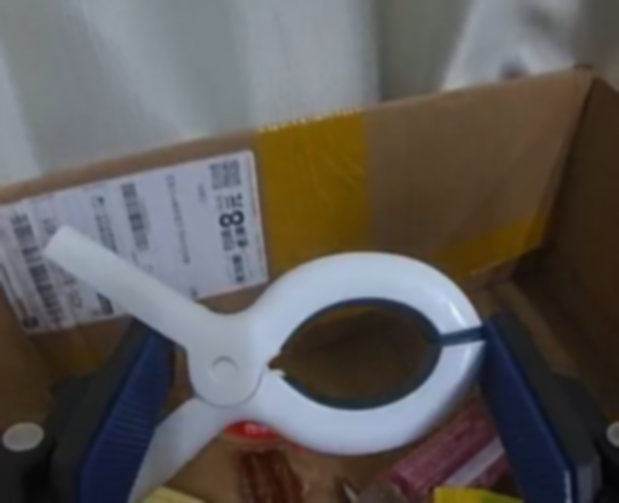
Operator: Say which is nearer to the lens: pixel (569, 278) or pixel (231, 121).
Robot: Pixel (231, 121), it seems.
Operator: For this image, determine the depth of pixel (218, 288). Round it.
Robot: Estimated at 27 centimeters.
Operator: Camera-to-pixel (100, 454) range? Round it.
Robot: The camera is 8 centimeters from pixel (100, 454).
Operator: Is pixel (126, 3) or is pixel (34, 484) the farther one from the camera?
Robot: Pixel (126, 3) is the more distant one.
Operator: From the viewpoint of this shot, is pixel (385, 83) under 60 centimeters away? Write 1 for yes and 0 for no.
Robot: 1
